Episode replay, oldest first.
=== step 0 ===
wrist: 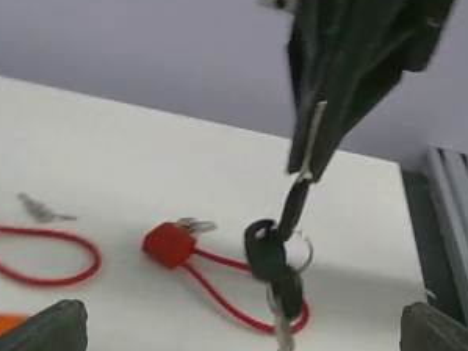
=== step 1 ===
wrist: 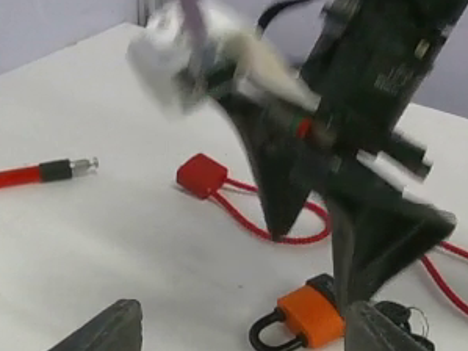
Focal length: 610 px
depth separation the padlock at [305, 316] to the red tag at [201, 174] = 5.4 inches
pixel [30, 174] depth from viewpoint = 20.5 inches
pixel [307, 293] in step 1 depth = 15.4 inches
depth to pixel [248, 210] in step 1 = 19.8 inches
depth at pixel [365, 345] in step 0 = 17.3 inches
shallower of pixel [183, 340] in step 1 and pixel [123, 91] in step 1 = pixel [183, 340] in step 1
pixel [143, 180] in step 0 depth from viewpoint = 22.7 inches
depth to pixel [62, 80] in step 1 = 27.4 inches
